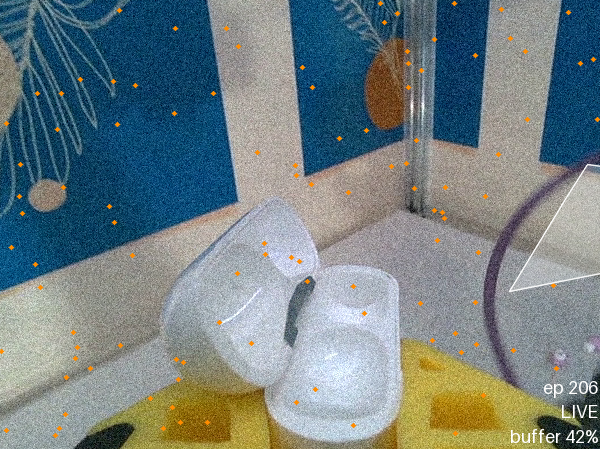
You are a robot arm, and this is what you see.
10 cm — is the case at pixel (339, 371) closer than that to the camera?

Yes

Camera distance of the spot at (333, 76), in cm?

About 70.4 cm

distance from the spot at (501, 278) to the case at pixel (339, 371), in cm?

About 64.6 cm

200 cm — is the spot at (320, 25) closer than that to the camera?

Yes

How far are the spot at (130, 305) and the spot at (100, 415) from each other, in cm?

About 14.2 cm

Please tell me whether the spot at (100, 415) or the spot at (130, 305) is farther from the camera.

The spot at (130, 305)

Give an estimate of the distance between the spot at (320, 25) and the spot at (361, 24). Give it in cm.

About 9.0 cm

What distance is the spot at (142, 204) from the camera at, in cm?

About 57.3 cm

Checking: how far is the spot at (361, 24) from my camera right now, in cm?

About 71.0 cm

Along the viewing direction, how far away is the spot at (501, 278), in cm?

About 64.8 cm

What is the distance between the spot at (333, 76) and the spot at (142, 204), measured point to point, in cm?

About 35.1 cm

